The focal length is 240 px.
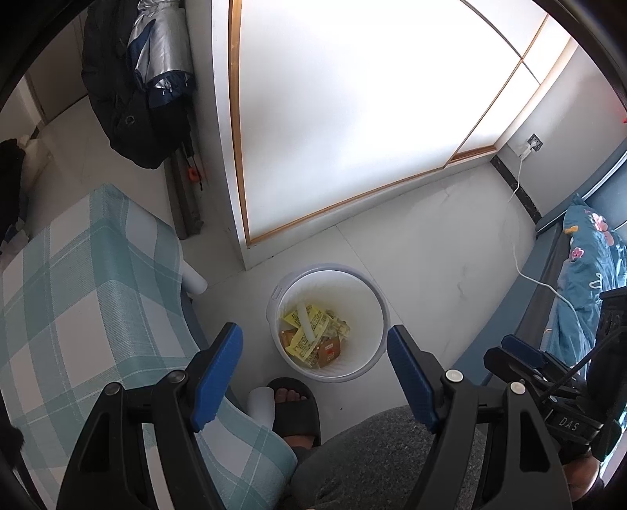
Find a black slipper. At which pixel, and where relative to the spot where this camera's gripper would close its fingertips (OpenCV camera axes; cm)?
(293,408), offset (-3.9, 25.6, 30.8)

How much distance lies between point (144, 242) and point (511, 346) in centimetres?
44.3

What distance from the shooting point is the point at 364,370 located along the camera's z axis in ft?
1.10

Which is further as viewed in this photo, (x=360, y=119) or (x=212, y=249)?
(x=212, y=249)

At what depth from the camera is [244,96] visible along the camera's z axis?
0.20 metres

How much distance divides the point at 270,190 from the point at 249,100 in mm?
182

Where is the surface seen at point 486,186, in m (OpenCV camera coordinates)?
(0.893, -0.412, 0.951)

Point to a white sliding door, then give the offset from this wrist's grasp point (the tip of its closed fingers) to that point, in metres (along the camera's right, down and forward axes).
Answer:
(352,110), offset (0.060, -0.269, 0.170)

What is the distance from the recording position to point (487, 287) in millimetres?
705

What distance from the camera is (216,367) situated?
0.265 ft

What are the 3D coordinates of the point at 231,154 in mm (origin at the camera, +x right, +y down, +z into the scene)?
(-100, -140, 263)

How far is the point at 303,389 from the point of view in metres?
0.49

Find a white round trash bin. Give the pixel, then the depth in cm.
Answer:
(372, 298), 40.7 cm

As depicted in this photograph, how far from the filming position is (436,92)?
0.33 m

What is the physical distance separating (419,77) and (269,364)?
0.66 m

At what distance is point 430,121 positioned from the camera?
16.68 inches

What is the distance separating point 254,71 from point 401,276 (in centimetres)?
62.0

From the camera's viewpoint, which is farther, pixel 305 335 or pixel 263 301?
pixel 263 301

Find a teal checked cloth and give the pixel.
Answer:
(78, 298)

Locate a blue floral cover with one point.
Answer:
[588,266]

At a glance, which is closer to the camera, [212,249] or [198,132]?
[198,132]

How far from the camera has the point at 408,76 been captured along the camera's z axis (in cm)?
27.1
